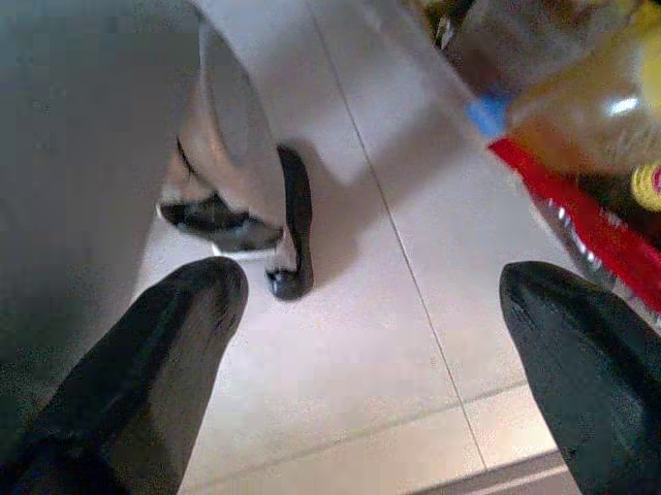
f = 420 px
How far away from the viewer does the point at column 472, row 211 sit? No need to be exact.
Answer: 22in
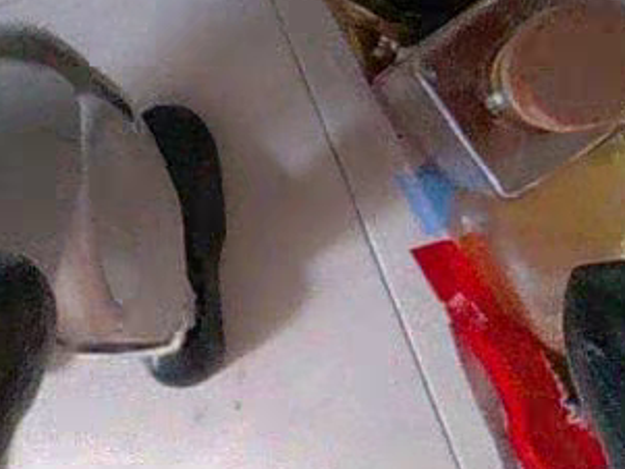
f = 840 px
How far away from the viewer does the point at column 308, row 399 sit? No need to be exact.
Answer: 25in
